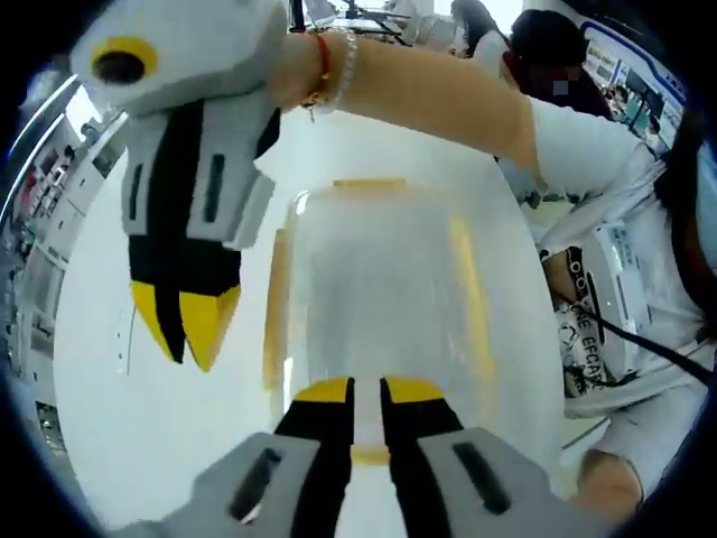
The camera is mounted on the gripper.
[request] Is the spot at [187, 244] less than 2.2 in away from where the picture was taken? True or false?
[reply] false
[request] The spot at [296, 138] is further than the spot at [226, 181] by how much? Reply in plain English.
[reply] Looks like 11.2 in.
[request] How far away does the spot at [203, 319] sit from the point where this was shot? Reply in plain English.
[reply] Depth: 3.1 in.
